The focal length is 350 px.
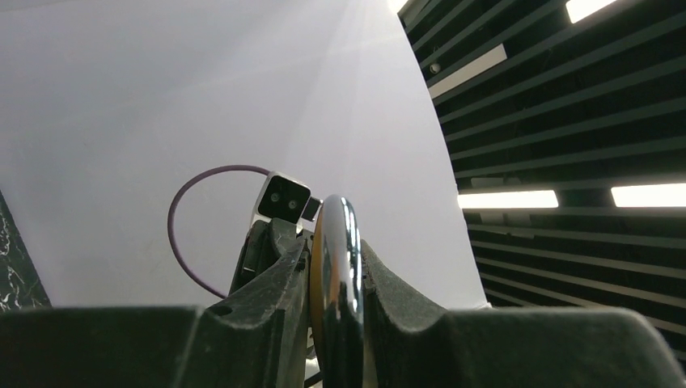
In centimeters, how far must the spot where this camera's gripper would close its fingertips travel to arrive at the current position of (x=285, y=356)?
9.7

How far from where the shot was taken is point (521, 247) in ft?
8.734

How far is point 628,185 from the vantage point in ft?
5.803

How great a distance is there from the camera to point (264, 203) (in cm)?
32.2

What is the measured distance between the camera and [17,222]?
67.0cm

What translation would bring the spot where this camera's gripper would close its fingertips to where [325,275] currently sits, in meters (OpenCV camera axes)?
(-0.001, 0.006, -0.042)

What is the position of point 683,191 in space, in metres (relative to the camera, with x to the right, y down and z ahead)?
(1.575, -0.025, 1.568)

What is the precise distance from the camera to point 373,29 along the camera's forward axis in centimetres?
89.5

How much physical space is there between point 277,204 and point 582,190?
2257 mm

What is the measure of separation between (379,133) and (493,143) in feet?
6.419

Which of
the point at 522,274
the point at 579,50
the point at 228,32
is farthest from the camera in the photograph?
the point at 522,274

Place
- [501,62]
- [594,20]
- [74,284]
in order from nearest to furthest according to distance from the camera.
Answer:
[74,284] < [594,20] < [501,62]

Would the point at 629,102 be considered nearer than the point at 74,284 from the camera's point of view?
No

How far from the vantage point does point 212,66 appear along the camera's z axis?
0.796 m

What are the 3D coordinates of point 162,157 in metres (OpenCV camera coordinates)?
(-0.381, -0.088, 0.761)

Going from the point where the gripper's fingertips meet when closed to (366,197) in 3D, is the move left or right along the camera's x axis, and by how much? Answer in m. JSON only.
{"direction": "right", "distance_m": 0.078}

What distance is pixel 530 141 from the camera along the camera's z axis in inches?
87.58

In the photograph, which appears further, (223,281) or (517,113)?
(517,113)

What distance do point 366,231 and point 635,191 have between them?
1681 mm

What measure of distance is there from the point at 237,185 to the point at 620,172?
6.551 ft

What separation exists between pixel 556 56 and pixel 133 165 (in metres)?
2.100

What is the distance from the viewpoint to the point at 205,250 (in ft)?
2.554

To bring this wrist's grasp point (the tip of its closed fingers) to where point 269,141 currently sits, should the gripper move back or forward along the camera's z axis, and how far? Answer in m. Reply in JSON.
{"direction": "forward", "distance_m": 0.673}

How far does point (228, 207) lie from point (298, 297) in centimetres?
75.3

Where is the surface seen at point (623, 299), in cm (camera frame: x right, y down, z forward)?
(171.8, 61.2, 206.8)

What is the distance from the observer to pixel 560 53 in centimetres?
184.9

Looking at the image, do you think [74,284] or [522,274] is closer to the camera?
[74,284]
